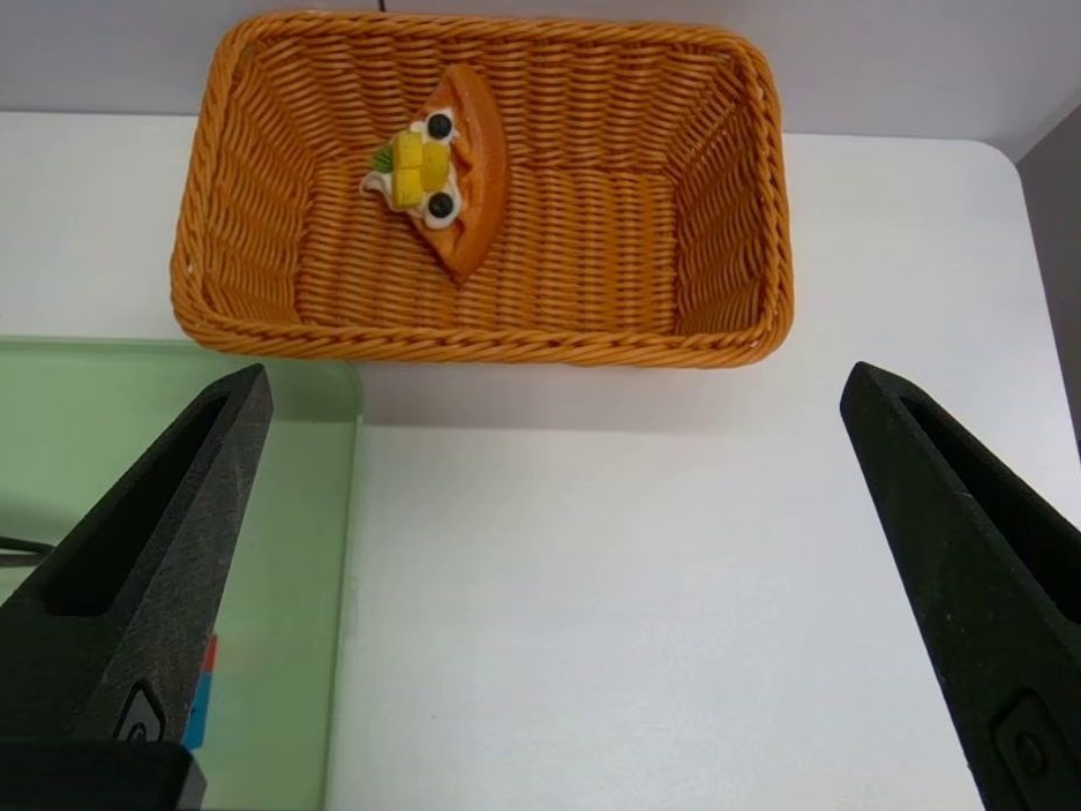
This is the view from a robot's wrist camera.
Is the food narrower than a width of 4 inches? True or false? True
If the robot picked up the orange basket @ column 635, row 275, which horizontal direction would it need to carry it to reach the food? left
